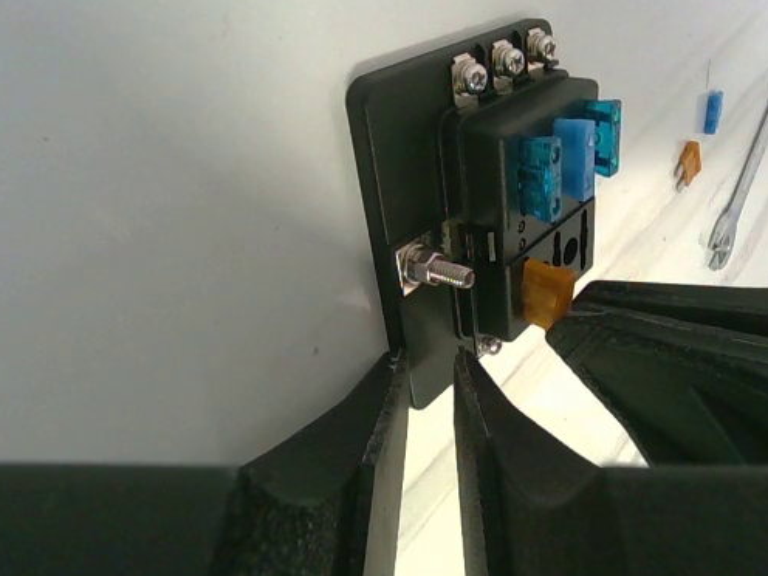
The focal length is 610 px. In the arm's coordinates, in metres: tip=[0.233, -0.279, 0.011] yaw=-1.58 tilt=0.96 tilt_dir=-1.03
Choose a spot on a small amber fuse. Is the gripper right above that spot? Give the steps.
Small amber fuse: pixel (548, 285)
Where the gripper would land: (403, 357)
Gap right in the image ≈ 0.018 m
Gap up in the image ≈ 0.021 m
Image right, in the arm's axes = (cos(yaw), sin(yaw)) = (cos(-1.58), sin(-1.58)) = (-0.009, -1.000)
Image up, in the arm's axes = (-sin(yaw), cos(yaw)) = (1.000, -0.009)
Move = gap right × image right + gap up × image up = 0.018 × (-0.009, -1.000) + 0.021 × (1.000, -0.009) = (0.021, -0.018) m
New position = tip + move = (0.233, -0.279) + (0.021, -0.018) = (0.254, -0.297) m
Length of the move = √(0.021² + (-0.018)²) = 0.028 m
Lined up (within 0.02 m)? 0.028 ≥ 0.02, so no
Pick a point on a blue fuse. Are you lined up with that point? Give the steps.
Blue fuse: pixel (539, 174)
Where the gripper would land: (403, 357)
Gap right in the image ≈ 0.014 m
Gap up in the image ≈ 0.047 m
Image right, in the arm's axes = (cos(yaw), sin(yaw)) = (cos(-1.58), sin(-1.58)) = (-0.009, -1.000)
Image up, in the arm's axes = (-sin(yaw), cos(yaw)) = (1.000, -0.009)
Move = gap right × image right + gap up × image up = 0.014 × (-0.009, -1.000) + 0.047 × (1.000, -0.009) = (0.047, -0.014) m
New position = tip + move = (0.233, -0.279) + (0.047, -0.014) = (0.280, -0.293) m
Length of the move = √(0.047² + (-0.014)²) = 0.049 m
Lined up (within 0.02 m)? 0.049 ≥ 0.02, so no
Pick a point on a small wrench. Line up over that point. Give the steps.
Small wrench: pixel (725, 234)
Where the gripper would land: (403, 357)
Gap right in the image ≈ 0.292 m
Gap up in the image ≈ -0.050 m (as if seen from straight overhead; perspective puts the point's pixel above the landing spot)
Image right, in the arm's axes = (cos(yaw), sin(yaw)) = (cos(-1.58), sin(-1.58)) = (-0.009, -1.000)
Image up, in the arm's axes = (-sin(yaw), cos(yaw)) = (1.000, -0.009)
Move = gap right × image right + gap up × image up = 0.292 × (-0.009, -1.000) + (-0.050) × (1.000, -0.009) = (-0.053, -0.292) m
New position = tip + move = (0.233, -0.279) + (-0.053, -0.292) = (0.180, -0.571) m
Length of the move = √((-0.053)² + (-0.292)²) = 0.297 m
Already lined up (within 0.02 m)? 0.297 ≥ 0.02, so no
